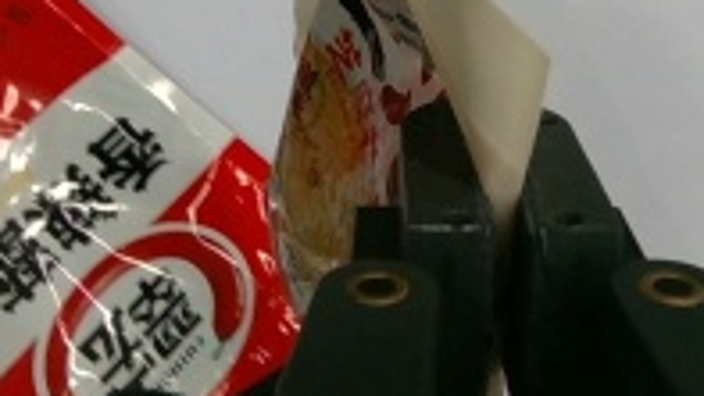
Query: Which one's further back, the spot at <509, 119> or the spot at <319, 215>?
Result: The spot at <319, 215>.
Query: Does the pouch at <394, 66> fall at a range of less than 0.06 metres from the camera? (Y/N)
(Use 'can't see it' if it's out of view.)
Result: N.
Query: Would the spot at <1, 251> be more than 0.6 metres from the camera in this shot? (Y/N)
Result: N.
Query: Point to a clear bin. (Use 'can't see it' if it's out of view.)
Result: can't see it
